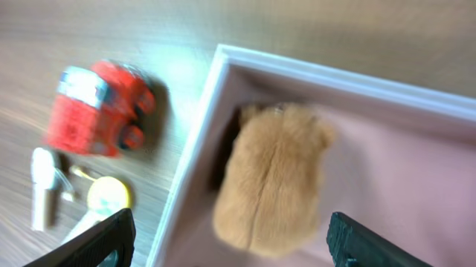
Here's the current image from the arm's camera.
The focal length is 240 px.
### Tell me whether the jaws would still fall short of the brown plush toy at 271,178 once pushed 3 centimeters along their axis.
yes

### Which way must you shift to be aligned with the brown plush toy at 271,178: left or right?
right

